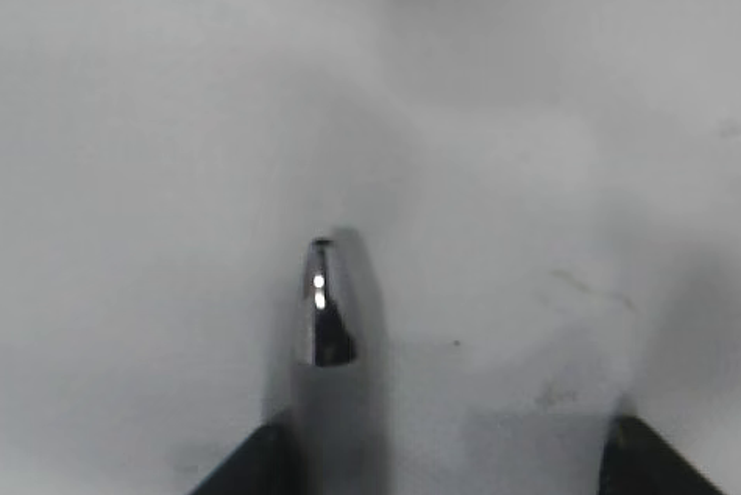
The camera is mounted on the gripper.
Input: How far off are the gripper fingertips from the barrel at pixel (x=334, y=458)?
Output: 18 millimetres.
